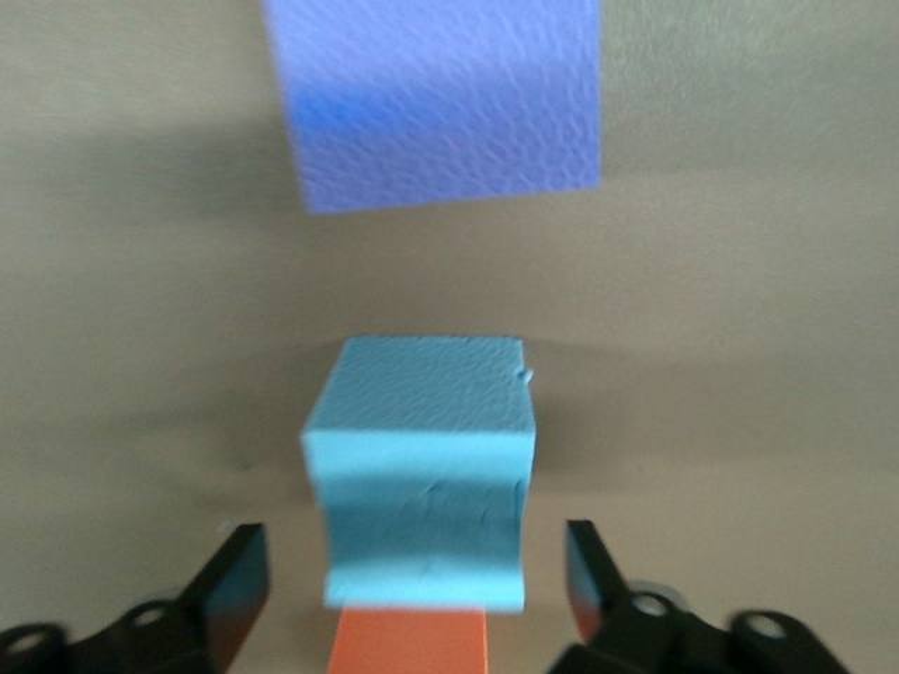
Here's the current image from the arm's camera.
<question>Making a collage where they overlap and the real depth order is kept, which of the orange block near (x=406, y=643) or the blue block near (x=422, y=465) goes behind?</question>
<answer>the orange block</answer>
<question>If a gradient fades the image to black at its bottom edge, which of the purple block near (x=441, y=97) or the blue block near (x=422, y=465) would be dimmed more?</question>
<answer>the blue block</answer>
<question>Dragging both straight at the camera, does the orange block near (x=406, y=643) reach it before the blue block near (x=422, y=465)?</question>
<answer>no</answer>
